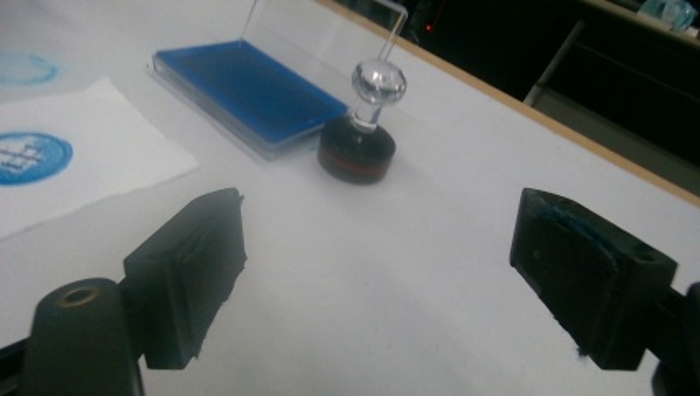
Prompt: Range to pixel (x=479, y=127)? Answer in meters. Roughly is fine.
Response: 0.36 meters

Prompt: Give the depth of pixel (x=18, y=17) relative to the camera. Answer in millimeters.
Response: 289 millimeters

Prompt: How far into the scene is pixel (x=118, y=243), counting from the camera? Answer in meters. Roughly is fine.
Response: 0.17 meters

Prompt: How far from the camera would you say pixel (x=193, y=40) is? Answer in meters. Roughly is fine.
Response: 0.34 meters

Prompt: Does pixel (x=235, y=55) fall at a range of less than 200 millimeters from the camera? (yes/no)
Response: No

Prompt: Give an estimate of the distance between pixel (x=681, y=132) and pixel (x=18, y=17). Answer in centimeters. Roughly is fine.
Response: 183 centimeters

